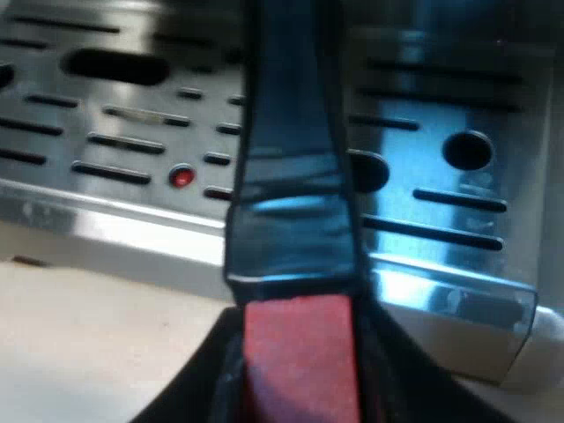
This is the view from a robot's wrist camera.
measured depth of the handle at x=291, y=176 ... 10.5 centimeters
camera-to-spot at pixel x=77, y=167 distance ... 23.1 centimeters
Distance (the handle at x=291, y=176, the drip tray at x=115, y=132) ... 15.8 centimeters
sensor-to-spot at pixel x=165, y=16 distance ... 27.4 centimeters
the spot at pixel x=320, y=245 / the spot at pixel x=230, y=401 distance ... 3.2 centimeters
camera range to the drip tray at x=115, y=132 ... 23.9 centimeters
